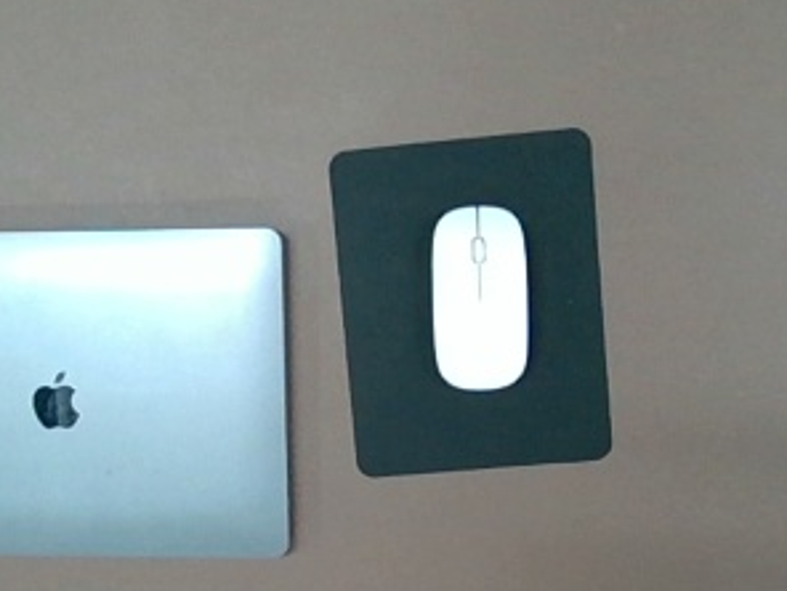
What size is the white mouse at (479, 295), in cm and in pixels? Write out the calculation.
Physical size ≈ 11.4 cm
Edges: (479, 206), (479, 390)
Size in the image = 390 - 206 = 184 px
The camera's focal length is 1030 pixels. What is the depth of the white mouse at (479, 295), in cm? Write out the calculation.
Distance from the camera = focal length × physical size / size in the image = 1030 × 11.4 / 184 = 63.8 cm
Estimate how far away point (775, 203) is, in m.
0.638
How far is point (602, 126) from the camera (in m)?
0.638
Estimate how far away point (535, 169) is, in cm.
64.3
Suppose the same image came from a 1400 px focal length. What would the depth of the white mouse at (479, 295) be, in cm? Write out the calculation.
Distance from the camera = focal length × physical size / size in the image = 1400 × 11.4 / 184 = 86.7 cm
